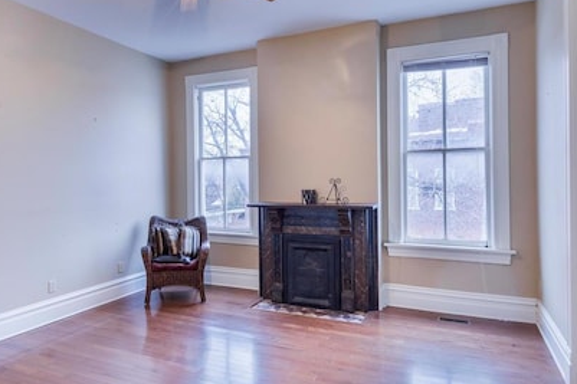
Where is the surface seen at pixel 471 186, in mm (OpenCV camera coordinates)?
(1687, -62, 4157)

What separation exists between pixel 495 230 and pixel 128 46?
4225 millimetres

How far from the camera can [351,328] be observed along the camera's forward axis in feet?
12.3

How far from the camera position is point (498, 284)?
406cm

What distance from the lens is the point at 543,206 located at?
3.65 meters

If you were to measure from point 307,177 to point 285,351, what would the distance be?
1884 mm

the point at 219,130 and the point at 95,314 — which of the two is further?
the point at 219,130

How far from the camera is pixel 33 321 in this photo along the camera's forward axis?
366 centimetres

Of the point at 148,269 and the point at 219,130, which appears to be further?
the point at 219,130

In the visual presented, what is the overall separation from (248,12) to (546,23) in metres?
2.38

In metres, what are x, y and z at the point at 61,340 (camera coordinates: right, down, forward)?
(-1.84, 1.20, 3.42)

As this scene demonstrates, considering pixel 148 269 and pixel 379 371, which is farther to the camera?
pixel 148 269

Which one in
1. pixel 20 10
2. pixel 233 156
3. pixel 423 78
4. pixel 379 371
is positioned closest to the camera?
pixel 379 371

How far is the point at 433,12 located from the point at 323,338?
3.06 m

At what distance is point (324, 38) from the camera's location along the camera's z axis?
4.39 m

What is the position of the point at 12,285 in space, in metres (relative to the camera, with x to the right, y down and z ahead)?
(-2.32, 0.78, 3.50)

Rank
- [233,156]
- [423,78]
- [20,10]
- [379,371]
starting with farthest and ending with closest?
[233,156], [423,78], [20,10], [379,371]

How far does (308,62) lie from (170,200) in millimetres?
2490

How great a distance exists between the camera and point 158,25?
405 centimetres

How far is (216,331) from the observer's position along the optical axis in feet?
12.0

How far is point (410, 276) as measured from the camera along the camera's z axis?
4.36 metres

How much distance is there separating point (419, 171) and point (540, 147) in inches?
40.5

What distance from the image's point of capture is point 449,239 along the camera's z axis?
13.9 feet
